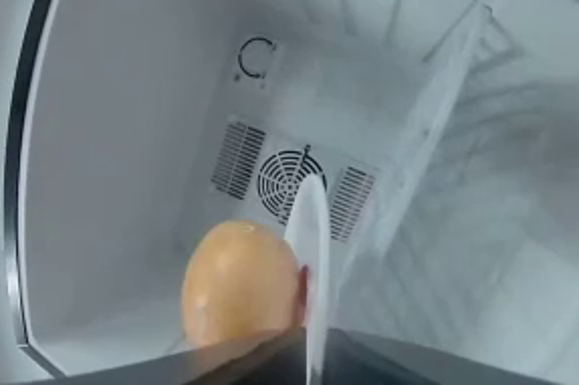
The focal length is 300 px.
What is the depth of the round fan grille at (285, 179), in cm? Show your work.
Actual size ≈ 7.9 cm
Endpoints: (265, 202), (309, 153)
Size in pixels = √((309 - 265)² + (202 - 153)²) = 66 px
Distance = focal length × actual size / size in pixels = 300 × 7.9 / 66 = 35.9 cm
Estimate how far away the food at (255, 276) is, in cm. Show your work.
Actual size ≈ 6.0 cm
Endpoints: (182, 290), (299, 268)
Size in pixels = √((299 - 182)² + (290 - 268)²) = 119 px
Distance = focal length × actual size / size in pixels = 300 × 6.0 / 119 = 15.1 cm
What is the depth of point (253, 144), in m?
0.35
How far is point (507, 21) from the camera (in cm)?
14.3
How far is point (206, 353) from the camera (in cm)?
8.6
